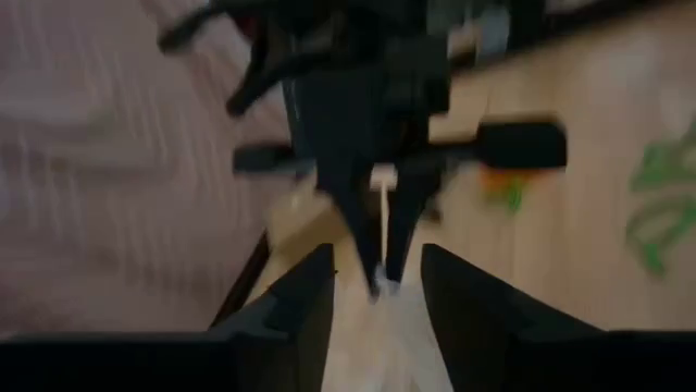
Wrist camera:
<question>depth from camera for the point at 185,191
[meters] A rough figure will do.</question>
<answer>Around 1.08 m</answer>
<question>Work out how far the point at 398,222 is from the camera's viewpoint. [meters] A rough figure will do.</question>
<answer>Around 0.20 m</answer>
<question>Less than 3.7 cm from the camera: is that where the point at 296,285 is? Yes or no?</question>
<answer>No</answer>
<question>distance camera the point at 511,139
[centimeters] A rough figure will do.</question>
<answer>Around 17 cm</answer>
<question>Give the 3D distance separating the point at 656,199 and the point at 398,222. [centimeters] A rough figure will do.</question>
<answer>Around 23 cm</answer>
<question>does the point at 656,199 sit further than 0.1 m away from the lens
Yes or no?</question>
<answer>Yes</answer>
